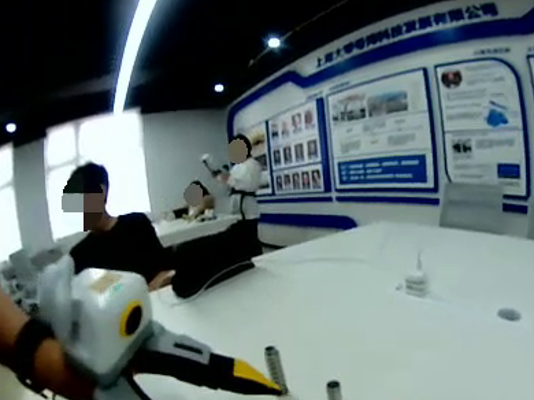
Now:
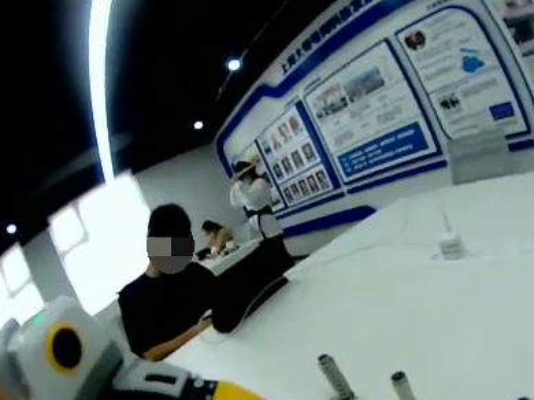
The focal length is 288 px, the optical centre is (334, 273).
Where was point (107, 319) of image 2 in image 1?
[69, 245]
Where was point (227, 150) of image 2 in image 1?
[237, 120]
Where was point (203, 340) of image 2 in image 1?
[159, 298]
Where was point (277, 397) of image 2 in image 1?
hidden
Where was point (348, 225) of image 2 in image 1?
[327, 230]
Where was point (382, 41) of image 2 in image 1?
[420, 69]
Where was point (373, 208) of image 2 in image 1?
[355, 222]
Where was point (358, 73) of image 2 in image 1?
[386, 90]
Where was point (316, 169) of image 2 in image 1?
[314, 167]
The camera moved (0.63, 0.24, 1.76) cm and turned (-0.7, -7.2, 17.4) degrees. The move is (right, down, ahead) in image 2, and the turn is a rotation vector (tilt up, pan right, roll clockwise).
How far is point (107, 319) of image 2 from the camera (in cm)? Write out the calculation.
Match in image 1: (69, 245)
Lens distortion: too large to triangulate
Depth by eye: about 335.8 cm
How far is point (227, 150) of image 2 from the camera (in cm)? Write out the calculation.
Match in image 1: (237, 120)
Lens distortion: too large to triangulate
Depth by eye: about 419.9 cm
